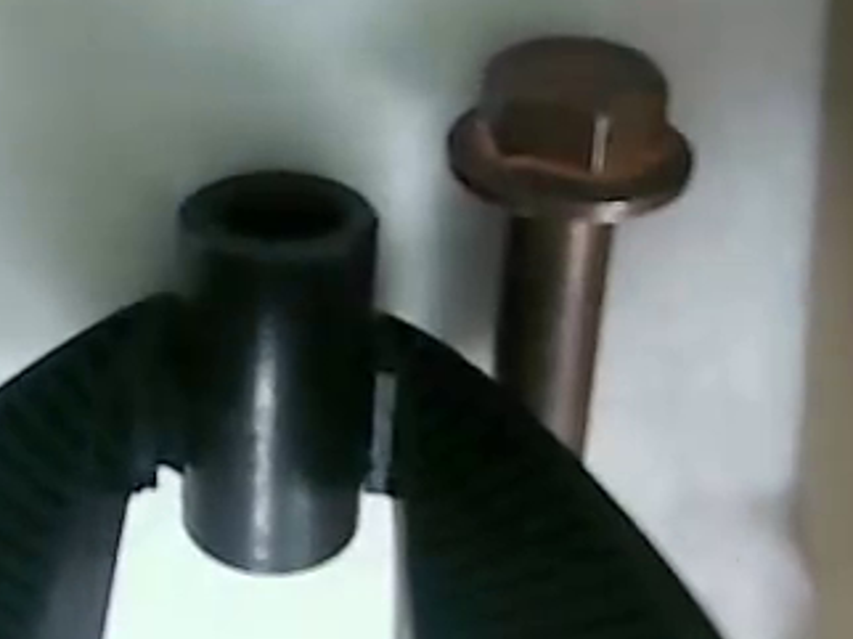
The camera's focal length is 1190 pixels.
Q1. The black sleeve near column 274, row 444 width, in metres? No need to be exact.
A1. 0.02m

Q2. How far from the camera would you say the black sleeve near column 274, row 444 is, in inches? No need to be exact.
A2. 5in

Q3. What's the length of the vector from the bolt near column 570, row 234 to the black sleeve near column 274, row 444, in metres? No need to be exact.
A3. 0.04m

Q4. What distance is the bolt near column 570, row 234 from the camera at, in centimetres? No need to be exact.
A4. 12cm

